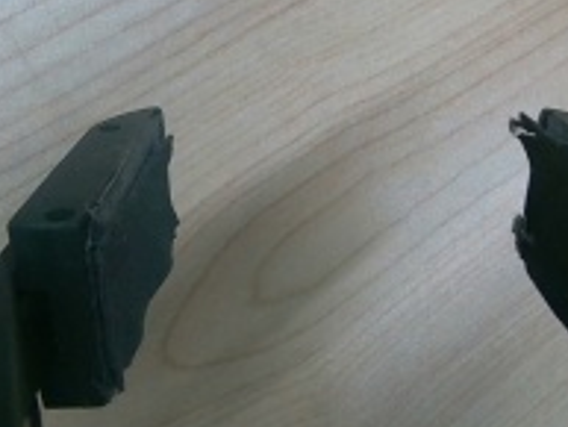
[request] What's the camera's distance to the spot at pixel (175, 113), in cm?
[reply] 13.1
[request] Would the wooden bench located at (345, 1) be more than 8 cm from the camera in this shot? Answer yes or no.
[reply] Yes
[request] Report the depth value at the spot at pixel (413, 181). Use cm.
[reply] 13.8
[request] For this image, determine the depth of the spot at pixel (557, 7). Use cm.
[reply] 14.4
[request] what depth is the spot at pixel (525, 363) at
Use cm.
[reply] 14.2
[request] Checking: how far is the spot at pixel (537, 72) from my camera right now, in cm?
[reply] 14.3
